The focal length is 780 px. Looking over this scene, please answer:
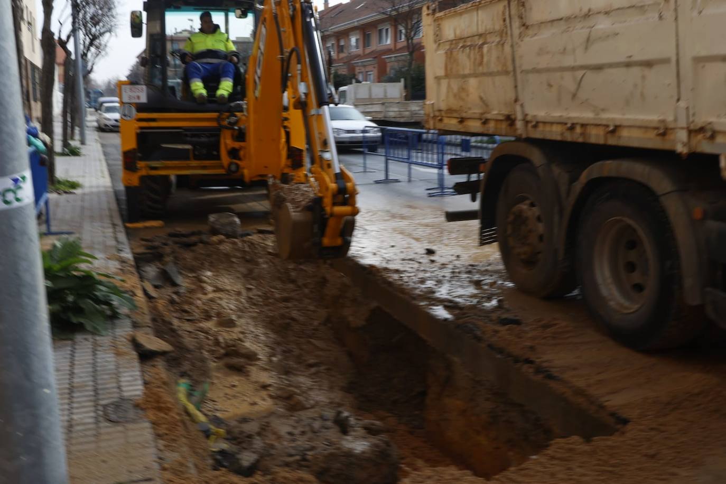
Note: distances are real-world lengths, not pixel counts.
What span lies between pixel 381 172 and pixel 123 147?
8.49 meters

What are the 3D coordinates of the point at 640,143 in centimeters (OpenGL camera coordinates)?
(184, 65, -517)

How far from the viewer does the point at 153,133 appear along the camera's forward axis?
11047mm

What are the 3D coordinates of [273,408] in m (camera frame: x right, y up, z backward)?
(-0.71, -1.33, -6.21)

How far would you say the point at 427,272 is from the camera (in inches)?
317

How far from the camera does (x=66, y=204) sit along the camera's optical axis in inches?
494

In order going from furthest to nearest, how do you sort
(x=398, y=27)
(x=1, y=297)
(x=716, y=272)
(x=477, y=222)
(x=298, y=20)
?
(x=398, y=27)
(x=477, y=222)
(x=298, y=20)
(x=716, y=272)
(x=1, y=297)

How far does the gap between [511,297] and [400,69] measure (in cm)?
3935

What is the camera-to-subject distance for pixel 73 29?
84.2 feet

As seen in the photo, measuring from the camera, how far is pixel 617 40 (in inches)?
206

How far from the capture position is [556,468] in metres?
4.10

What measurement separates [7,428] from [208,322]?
194 inches

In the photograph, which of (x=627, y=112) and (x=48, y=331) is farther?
(x=627, y=112)

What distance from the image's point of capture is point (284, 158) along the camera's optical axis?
382 inches

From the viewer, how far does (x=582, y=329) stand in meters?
5.96

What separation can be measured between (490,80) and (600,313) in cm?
249

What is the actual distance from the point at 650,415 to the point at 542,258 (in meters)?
2.38

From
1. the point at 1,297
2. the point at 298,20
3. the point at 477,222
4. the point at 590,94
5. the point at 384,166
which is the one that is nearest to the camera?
the point at 1,297

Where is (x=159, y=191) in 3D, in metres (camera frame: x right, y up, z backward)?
(-2.94, 0.73, -11.27)

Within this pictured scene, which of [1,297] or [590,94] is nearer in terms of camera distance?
[1,297]

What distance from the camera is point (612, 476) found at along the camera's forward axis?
387 cm

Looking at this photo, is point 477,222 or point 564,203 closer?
point 564,203

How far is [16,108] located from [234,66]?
836 centimetres
